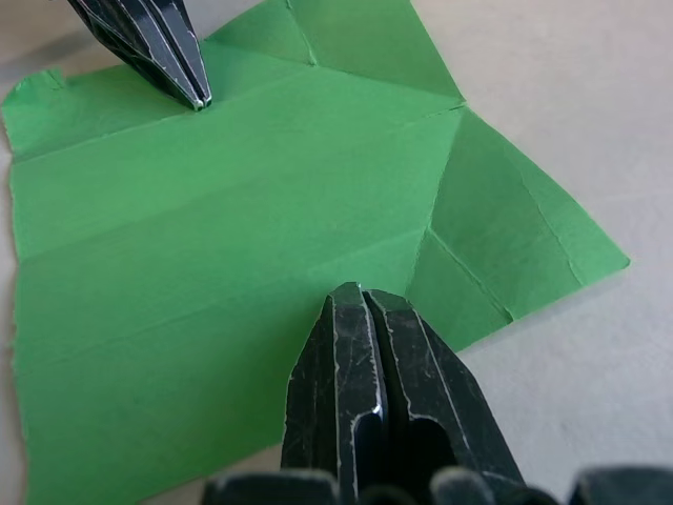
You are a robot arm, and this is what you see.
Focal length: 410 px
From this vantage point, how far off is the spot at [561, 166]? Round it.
Approximately 12 centimeters.
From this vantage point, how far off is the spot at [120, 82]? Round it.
Approximately 15 centimeters.
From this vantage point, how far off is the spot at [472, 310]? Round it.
Approximately 10 centimeters.
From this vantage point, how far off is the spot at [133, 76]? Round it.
Approximately 15 centimeters.
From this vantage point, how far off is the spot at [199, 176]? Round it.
Approximately 13 centimeters.
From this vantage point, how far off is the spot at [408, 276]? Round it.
Approximately 11 centimeters.
